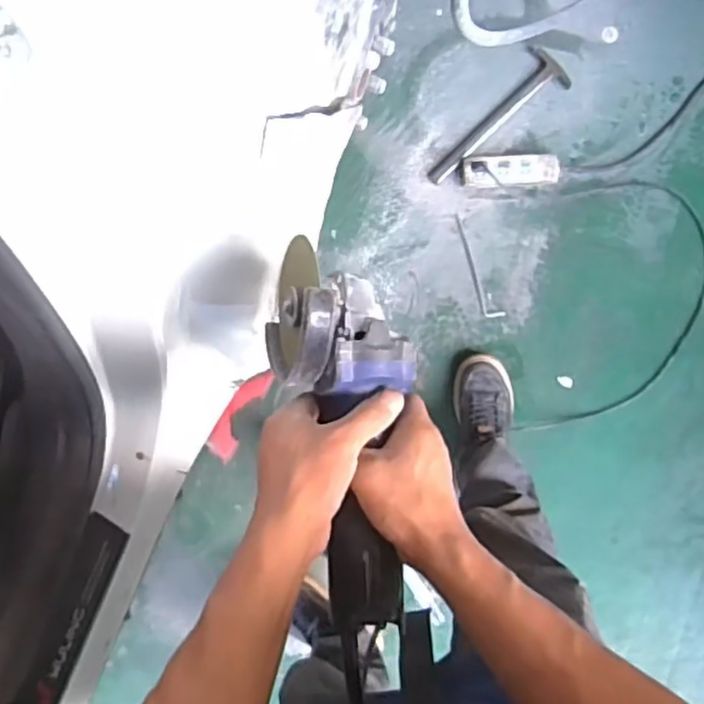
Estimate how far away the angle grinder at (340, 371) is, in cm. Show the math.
Edge pixels: (298, 234), (396, 622)
Real size: about 29.8 cm
Apparent size = sqrt((396 - 298)^2 + (622 - 234)^2) = 400 px
Focal length: about 690 px
Distance from the camera = focal length * real size / apparent size = 690 * 29.8 / 400 = 51.4 cm
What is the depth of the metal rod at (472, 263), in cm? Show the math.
Edge pixels: (453, 215), (500, 318)
Real size: about 21.4 cm
Apparent size = sqrt((500 - 453)^2 + (318 - 215)^2) = 113 px
Distance from the camera = focal length * real size / apparent size = 690 * 21.4 / 113 = 130.7 cm
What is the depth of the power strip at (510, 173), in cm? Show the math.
Edge pixels: (460, 172), (560, 170)
Real size: about 18.8 cm
Apparent size = sqrt((560 - 460)^2 + (172 - 170)^2) = 100 px
Distance from the camera = focal length * real size / apparent size = 690 * 18.8 / 100 = 129.7 cm
